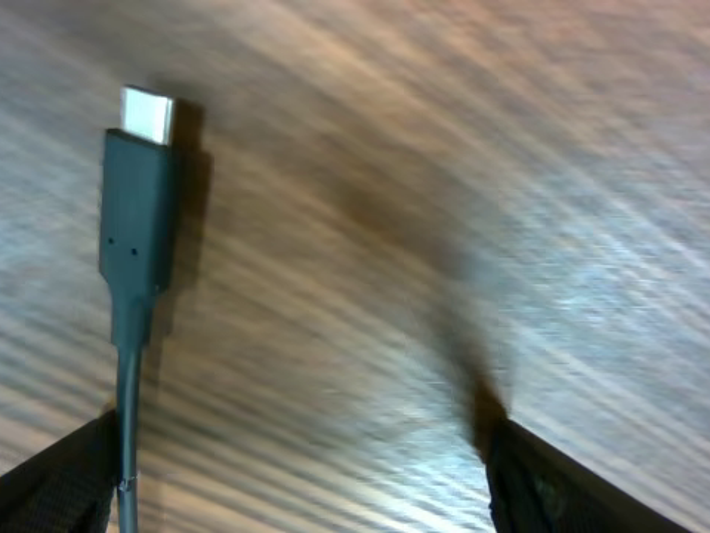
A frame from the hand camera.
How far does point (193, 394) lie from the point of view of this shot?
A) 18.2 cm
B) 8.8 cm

B)

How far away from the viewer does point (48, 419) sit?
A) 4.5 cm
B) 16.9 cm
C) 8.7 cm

C)

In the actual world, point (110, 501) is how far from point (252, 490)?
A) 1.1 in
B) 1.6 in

A)

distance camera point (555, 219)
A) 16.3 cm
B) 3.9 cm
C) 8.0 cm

C)

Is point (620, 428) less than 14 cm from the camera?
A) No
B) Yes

B)

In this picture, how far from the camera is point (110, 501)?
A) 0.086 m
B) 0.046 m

A)

